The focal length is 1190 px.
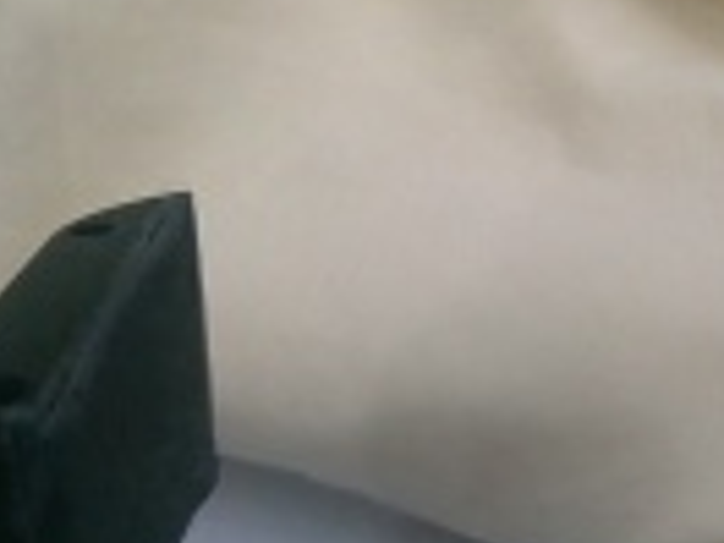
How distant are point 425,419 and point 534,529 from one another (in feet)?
0.072

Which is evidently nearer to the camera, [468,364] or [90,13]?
[468,364]

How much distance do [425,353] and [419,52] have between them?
2.26 inches

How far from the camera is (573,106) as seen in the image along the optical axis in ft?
0.630

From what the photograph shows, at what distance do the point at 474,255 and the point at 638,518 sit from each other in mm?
44

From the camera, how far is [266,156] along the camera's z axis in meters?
0.185

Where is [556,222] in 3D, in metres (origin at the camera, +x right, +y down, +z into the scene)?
(0.029, -0.007, 0.176)

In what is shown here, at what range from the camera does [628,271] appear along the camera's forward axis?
16.9 centimetres

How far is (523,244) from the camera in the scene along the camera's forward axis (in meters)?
0.173

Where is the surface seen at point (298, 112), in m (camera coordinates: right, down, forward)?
(-0.009, -0.024, 0.189)

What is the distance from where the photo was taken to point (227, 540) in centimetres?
16.7

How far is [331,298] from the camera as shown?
0.170 m

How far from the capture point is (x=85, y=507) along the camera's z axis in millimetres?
84

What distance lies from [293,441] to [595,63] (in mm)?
80

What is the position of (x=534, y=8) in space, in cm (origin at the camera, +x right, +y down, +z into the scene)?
(2.9, -4.4, 20.3)

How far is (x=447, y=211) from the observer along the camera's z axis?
0.585 feet

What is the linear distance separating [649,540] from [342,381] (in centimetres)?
4.7

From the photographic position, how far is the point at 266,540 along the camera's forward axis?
16.8cm
